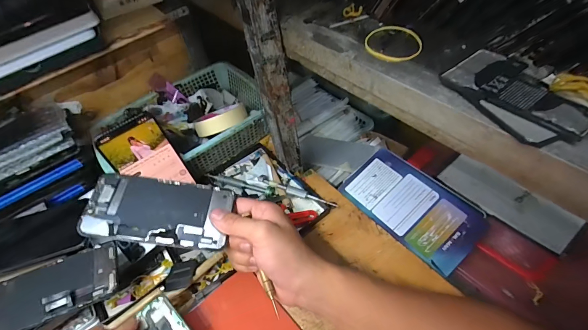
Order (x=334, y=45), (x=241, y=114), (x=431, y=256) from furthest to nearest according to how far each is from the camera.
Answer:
(x=241, y=114), (x=431, y=256), (x=334, y=45)

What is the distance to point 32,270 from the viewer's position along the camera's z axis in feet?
1.259

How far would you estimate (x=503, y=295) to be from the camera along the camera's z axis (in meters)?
0.376

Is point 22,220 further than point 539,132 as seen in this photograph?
Yes

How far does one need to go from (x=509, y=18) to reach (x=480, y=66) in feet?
0.123

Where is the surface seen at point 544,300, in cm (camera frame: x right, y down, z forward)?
(28.4, 15.5, 36.3)

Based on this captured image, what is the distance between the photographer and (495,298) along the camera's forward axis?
37.7cm

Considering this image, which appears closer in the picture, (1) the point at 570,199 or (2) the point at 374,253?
(1) the point at 570,199

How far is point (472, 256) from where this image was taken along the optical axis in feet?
1.344

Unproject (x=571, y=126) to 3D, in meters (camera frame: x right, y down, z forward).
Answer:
(0.164, -0.023, 0.189)

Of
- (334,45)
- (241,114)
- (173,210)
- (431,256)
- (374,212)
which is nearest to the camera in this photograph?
(334,45)

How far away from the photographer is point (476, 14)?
25.0 cm

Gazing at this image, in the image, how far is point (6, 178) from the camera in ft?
1.376

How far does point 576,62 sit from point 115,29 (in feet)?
1.696

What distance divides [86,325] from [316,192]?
332mm

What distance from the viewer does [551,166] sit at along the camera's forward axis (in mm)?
197

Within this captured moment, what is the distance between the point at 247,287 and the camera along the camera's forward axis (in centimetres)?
38.6

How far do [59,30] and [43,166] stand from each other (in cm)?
18.9

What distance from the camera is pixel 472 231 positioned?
15.90 inches

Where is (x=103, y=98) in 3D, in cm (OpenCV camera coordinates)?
(-30.6, -10.8, 51.3)

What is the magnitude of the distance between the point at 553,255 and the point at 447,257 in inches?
4.69

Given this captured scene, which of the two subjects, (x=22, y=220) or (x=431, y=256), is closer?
(x=431, y=256)

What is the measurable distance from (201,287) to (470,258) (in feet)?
1.128
